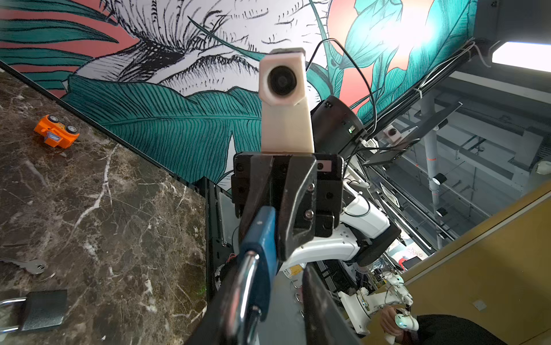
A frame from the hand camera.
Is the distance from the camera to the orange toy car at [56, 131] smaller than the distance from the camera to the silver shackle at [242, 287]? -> Nope
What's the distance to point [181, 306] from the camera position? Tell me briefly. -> Point [181, 306] sits 0.305 meters from the camera.
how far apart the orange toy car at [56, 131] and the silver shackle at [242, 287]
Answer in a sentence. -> The direct distance between the orange toy car at [56, 131] and the silver shackle at [242, 287] works out to 0.388 meters.
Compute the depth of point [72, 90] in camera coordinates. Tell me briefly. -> Point [72, 90] has a depth from the camera of 0.409 meters.
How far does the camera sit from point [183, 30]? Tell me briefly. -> Point [183, 30] sits 0.407 meters from the camera.
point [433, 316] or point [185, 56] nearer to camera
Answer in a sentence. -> Measured from the camera, the closer of point [433, 316] and point [185, 56] is point [185, 56].
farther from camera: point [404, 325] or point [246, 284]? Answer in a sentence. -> Comparing point [404, 325] with point [246, 284], the object at greater depth is point [404, 325].
